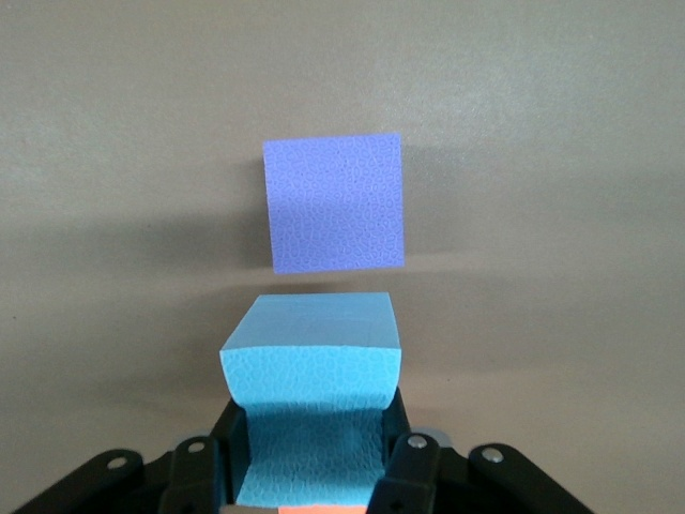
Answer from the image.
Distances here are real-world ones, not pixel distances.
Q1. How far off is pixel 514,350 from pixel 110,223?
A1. 25.7 centimeters

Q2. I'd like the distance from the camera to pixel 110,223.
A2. 23.8 centimeters

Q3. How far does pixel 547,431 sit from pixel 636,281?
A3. 11.3 centimeters

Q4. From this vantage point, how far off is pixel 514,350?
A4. 26.3 centimeters

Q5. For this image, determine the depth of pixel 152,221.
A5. 23.9 centimeters

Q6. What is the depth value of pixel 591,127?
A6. 23.3 centimeters

